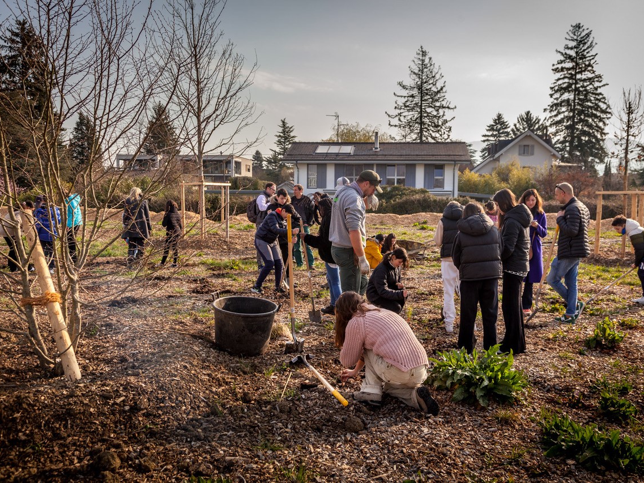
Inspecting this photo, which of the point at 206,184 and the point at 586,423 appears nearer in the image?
the point at 586,423

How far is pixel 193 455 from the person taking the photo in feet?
10.7

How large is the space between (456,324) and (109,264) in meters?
7.81

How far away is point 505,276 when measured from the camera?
18.0 ft

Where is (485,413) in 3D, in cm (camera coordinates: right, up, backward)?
(145, -151, -404)

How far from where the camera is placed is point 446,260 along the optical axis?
256 inches

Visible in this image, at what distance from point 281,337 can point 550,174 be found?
3459 cm

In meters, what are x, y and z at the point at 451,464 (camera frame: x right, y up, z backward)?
(0.93, -1.60, -3.30)

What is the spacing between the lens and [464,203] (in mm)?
27992

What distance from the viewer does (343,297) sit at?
13.6ft

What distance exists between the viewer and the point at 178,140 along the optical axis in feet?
12.8

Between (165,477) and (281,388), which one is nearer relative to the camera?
(165,477)

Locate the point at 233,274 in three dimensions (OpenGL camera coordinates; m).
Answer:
(-1.93, -0.73, -10.09)

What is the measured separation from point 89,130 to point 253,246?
10.9 m

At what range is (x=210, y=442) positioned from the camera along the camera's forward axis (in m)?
3.45

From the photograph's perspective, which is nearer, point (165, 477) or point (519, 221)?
point (165, 477)

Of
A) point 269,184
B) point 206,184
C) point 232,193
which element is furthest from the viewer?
point 232,193

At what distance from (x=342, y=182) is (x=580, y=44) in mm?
49197

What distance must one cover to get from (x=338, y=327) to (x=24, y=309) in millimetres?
2747

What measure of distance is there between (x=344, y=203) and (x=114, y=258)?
8.07 m

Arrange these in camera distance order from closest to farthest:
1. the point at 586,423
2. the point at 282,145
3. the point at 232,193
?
the point at 586,423
the point at 232,193
the point at 282,145

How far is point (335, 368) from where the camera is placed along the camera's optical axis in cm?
502

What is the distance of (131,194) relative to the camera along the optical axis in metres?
8.56
